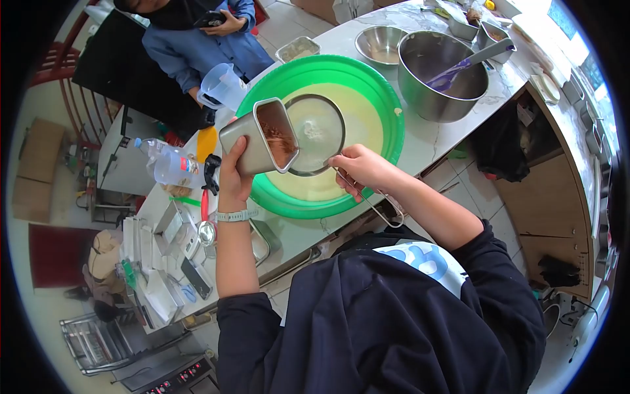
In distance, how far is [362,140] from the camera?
424 millimetres

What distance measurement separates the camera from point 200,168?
1.933ft

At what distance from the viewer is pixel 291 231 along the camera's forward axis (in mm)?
520

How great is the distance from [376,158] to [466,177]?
1167 mm

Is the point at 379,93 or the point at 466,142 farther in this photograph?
the point at 466,142

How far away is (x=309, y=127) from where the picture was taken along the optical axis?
435mm

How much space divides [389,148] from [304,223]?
277 millimetres

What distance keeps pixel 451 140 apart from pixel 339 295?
1.564 feet

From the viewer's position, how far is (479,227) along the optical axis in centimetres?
24.0

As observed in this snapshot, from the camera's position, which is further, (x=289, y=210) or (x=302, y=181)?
(x=302, y=181)

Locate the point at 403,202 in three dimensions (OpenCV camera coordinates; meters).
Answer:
(0.131, 0.002, 0.278)

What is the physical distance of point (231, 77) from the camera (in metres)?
0.468

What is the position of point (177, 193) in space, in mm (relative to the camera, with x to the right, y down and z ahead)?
(-493, -26, 607)

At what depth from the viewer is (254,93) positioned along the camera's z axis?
1.429ft

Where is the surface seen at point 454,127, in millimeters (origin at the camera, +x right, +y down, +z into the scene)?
(370, -194, 417)

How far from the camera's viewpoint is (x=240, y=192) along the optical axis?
1.105 ft

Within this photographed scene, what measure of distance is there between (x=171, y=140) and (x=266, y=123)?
1.687 metres

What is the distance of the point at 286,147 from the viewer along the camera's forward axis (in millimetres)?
373

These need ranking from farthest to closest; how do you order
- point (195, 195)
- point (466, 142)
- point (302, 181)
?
point (466, 142) > point (195, 195) > point (302, 181)

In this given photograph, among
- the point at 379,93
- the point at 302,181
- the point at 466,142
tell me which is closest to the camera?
the point at 379,93

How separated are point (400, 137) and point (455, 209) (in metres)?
0.165

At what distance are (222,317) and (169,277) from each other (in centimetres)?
60.5
